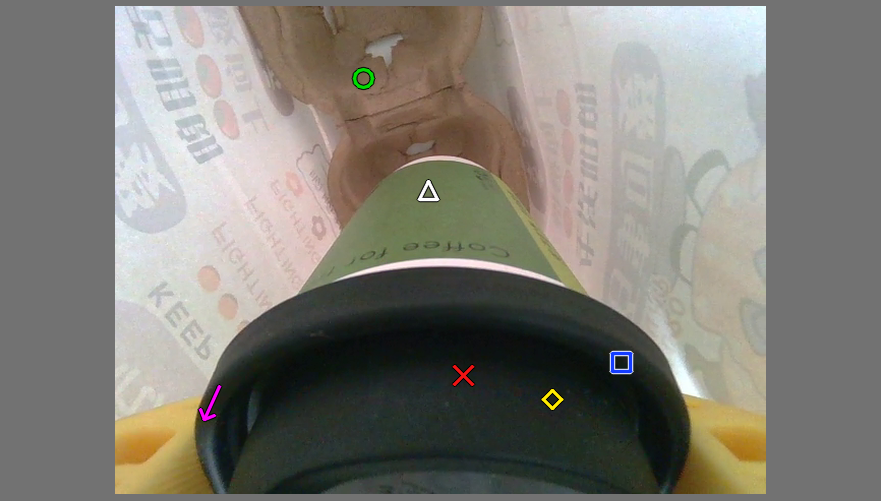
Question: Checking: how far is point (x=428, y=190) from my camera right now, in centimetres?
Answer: 10.6 centimetres

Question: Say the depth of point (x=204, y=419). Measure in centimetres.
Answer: 6.1 centimetres

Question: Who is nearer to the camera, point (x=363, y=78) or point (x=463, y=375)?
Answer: point (x=463, y=375)

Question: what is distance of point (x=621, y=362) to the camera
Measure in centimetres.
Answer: 5.7 centimetres

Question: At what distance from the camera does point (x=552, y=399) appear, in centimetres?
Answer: 5.4 centimetres

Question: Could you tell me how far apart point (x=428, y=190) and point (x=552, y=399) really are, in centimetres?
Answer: 6.6 centimetres

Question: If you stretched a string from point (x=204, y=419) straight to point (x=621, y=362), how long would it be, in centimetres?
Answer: 6.3 centimetres

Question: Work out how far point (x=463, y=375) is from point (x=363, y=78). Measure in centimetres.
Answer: 17.0 centimetres

